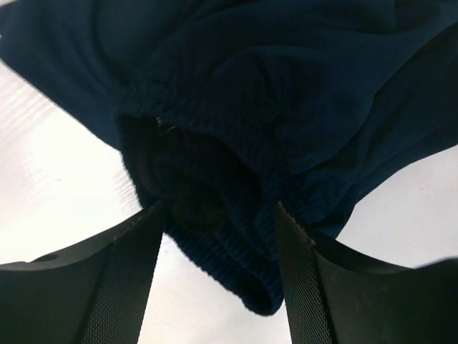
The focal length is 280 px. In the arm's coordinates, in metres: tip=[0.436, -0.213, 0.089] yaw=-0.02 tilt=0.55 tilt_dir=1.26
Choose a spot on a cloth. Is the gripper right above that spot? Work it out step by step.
Cloth: pixel (298, 102)
Where the gripper would land: (213, 191)
Gap right in the image ~ 0.054 m
Gap up in the image ~ 0.050 m
Image right, in the arm's axes = (cos(yaw), sin(yaw)) = (cos(-0.02), sin(-0.02)) = (1.000, -0.020)
Image up, in the arm's axes = (-sin(yaw), cos(yaw)) = (0.020, 1.000)
Move = gap right * image right + gap up * image up = 0.054 * (1.000, -0.020) + 0.050 * (0.020, 1.000) = (0.055, 0.049) m
New position = tip + move = (0.436, -0.213) + (0.055, 0.049) = (0.491, -0.164) m
Length of the move = sqrt(0.055**2 + 0.049**2) = 0.074 m
Lined up (within 0.02 m)? 0.074 >= 0.02, so no
